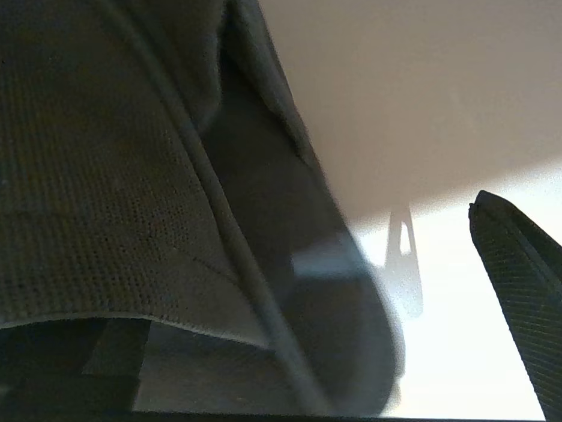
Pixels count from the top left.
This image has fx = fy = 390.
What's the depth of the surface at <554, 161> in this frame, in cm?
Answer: 24.2 cm
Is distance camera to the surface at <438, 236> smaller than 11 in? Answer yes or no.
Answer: yes
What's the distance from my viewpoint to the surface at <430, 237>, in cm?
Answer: 21.0 cm
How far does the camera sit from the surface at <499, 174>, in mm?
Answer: 232 mm
